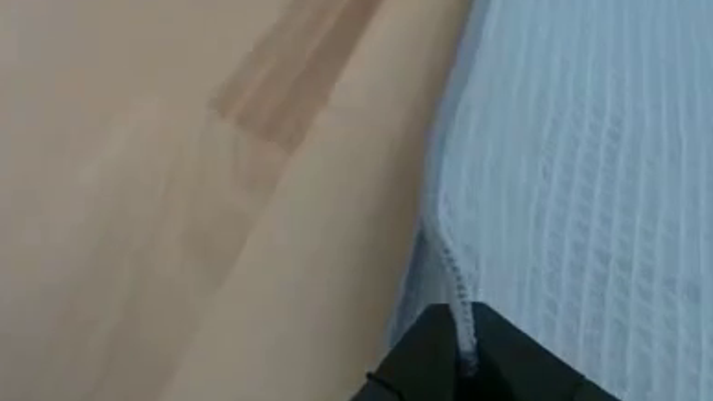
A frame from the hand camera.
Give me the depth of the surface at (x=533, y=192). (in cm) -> roughly 17.9 cm
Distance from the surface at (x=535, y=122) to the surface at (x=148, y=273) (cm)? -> roughly 12.6 cm
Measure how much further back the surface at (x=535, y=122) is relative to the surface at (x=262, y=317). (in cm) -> roughly 5.3 cm
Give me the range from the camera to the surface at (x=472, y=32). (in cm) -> roughly 20.6 cm
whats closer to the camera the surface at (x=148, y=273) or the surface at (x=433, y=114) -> the surface at (x=148, y=273)
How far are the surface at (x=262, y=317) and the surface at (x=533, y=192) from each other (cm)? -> roughly 9.0 cm
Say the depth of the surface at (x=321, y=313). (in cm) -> roughly 14.5 cm
